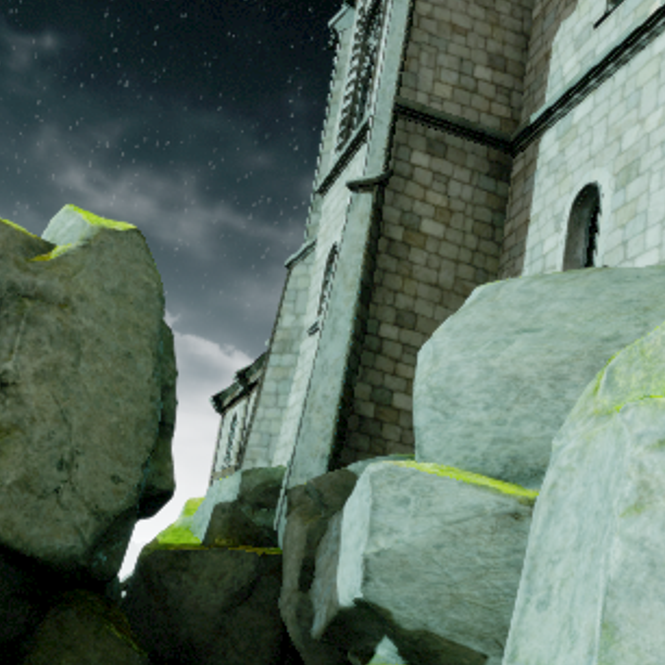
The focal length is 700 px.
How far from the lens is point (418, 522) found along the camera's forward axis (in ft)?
23.8

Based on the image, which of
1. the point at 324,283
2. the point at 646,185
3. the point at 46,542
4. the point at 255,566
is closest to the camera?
the point at 46,542

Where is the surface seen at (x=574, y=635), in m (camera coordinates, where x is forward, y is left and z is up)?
(2.48, -0.87, -1.10)

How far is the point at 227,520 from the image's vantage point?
1241 centimetres

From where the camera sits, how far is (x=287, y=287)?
1898 cm

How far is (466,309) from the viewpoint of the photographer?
9.81 metres

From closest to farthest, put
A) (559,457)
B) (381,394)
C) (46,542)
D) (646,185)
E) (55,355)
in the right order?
(559,457), (46,542), (55,355), (646,185), (381,394)

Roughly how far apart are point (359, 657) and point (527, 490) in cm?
279

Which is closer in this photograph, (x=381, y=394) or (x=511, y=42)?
(x=381, y=394)

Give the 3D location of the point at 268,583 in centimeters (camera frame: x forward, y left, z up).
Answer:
(1138, 110, -434)

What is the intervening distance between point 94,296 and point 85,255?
62 cm

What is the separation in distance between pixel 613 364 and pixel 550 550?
37.0 inches

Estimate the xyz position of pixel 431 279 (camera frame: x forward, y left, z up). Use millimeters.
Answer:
(15591, -1970, 958)

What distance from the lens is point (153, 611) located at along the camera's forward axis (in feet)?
37.2

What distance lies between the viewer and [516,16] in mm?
18312

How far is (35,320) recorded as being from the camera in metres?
8.92

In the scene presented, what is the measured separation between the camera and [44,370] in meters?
8.82

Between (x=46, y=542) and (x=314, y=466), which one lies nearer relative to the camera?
(x=46, y=542)

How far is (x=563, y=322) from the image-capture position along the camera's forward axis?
29.6 feet

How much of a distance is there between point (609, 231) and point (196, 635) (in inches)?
390

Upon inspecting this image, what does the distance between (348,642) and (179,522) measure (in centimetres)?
625

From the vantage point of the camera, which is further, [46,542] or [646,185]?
[646,185]

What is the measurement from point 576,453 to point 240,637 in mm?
9622
